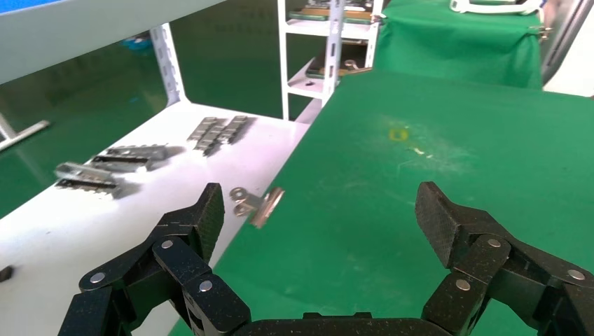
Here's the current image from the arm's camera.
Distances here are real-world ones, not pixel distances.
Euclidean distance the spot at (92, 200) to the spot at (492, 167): 69.7 centimeters
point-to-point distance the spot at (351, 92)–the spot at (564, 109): 43.0 centimeters
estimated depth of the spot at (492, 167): 49.5 centimeters
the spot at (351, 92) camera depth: 68.1 centimeters
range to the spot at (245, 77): 297.8 centimeters
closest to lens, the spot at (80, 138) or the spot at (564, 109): the spot at (564, 109)
